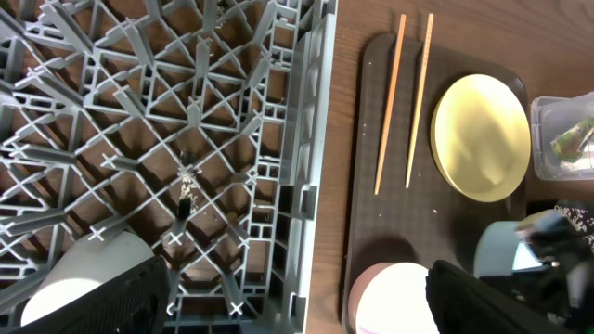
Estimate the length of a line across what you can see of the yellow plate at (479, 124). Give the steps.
True size ≈ 18.3 cm
Edges: (481, 75), (481, 200)
Size in pixels = 200 - 75 = 125 px
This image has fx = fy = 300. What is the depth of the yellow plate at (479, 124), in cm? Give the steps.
Distance = focal length * true size / size in pixels = 300 * 18.3 / 125 = 43.9 cm
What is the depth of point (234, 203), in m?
0.330
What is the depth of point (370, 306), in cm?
37.4
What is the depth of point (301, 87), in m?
0.313
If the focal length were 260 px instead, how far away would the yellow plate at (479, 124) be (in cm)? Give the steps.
Distance = focal length * true size / size in pixels = 260 * 18.3 / 125 = 38.1 cm
